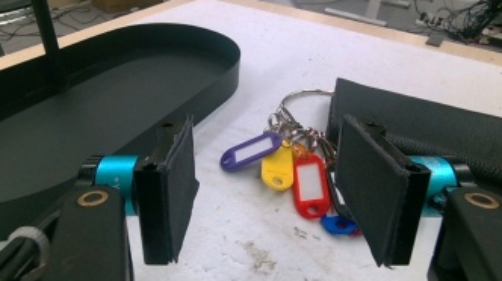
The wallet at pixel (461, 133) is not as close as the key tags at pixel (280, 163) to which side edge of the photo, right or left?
left
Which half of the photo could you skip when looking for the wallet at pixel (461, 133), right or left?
left
